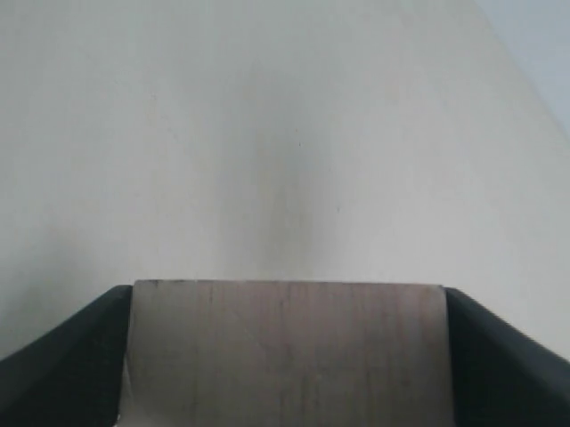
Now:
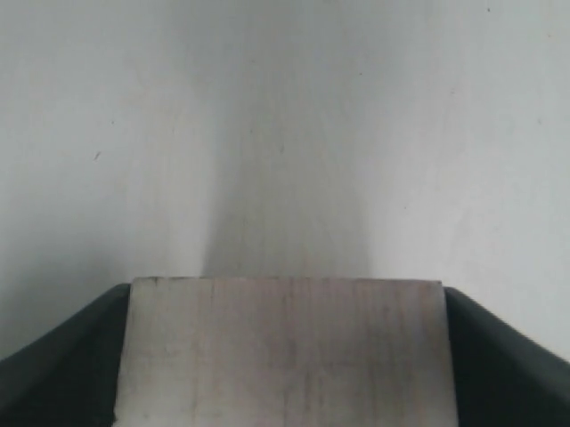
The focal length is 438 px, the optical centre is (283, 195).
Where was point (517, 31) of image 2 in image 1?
[321, 145]
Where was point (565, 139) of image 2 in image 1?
[359, 207]
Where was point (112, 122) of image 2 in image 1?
[34, 237]
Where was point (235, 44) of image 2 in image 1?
[125, 177]
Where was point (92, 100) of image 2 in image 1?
[20, 225]
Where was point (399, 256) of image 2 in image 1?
hidden
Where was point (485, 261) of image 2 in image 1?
hidden
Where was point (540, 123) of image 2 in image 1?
[340, 199]
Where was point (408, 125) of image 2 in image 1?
[247, 212]
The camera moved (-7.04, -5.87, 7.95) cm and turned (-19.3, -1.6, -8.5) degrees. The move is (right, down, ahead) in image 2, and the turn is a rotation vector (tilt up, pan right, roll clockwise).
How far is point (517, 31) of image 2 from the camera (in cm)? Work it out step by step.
Same point in image 1: (321, 145)
Lens distortion: small
Corrected for the turn = (321, 145) rotated by (19.3, 1.6, 8.5) degrees = (357, -9)
Parallax in x = 357 - 517 = -160 px
Pixels from centre = 357 - 283 = 74 px
Depth = (focal length · move right - pixels from centre · move ahead) / parallax = (438 · (-7.04) - 74 · 7.95) / (-160) = (-3083.52 - 588.3) / (-160) = -3671.82 / (-160) = 22.9 cm
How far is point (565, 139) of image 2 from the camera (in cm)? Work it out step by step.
Same point in image 1: (359, 207)
Lens distortion: small
Corrected for the turn = (359, 207) rotated by (19.3, 1.6, 8.5) degrees = (384, 68)
Parallax in x = 384 - 565 = -181 px
Pixels from centre = 384 - 283 = 101 px
Depth = (focal length · move right - pixels from centre · move ahead) / parallax = (438 · (-7.04) - 101 · 7.95) / (-181) = (-3083.52 - 802.95) / (-181) = -3886.47 / (-181) = 21.5 cm
